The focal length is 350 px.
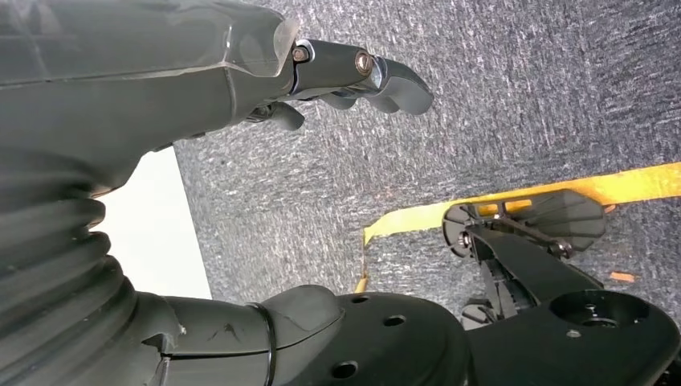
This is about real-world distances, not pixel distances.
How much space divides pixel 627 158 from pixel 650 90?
81mm

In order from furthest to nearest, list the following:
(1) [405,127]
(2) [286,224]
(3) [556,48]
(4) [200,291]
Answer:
(4) [200,291], (2) [286,224], (1) [405,127], (3) [556,48]

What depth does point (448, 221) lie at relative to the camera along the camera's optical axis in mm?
566

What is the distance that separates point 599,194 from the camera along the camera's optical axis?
1.487 feet

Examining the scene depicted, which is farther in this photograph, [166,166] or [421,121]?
[166,166]

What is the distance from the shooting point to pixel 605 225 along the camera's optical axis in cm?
44.9

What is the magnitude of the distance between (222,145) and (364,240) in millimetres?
450

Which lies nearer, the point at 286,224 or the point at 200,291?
the point at 286,224

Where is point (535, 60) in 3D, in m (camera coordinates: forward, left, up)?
(0.465, -0.262, 0.183)

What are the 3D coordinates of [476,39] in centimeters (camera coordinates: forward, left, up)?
(50.1, -19.6, 22.8)

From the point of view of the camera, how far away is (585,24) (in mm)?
428

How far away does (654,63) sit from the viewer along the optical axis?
400 millimetres

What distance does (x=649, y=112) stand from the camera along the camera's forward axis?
1.348 ft

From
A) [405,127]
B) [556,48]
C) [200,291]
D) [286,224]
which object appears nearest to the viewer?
[556,48]

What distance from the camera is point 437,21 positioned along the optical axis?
52.7 centimetres

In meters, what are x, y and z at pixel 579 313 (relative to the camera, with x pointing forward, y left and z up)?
(0.203, -0.141, -0.070)

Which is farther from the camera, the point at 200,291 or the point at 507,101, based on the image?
the point at 200,291

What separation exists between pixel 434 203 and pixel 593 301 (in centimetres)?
38.8

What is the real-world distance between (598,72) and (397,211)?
352 mm

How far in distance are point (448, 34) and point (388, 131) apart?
0.177 metres

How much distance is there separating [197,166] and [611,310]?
37.67 inches

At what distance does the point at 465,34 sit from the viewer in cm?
50.8

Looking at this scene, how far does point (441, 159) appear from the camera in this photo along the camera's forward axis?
567mm
